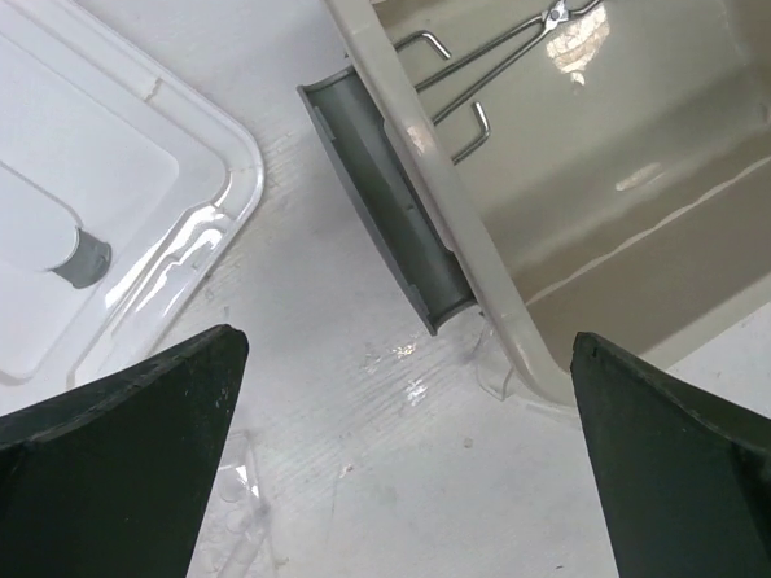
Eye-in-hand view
If the white lid slid straight toward the gripper, which way would it move across this image, left or right?
Right
Suppose the photo fades out column by column, beginning on the left. Is the white lid gone before the middle of the picture?
Yes
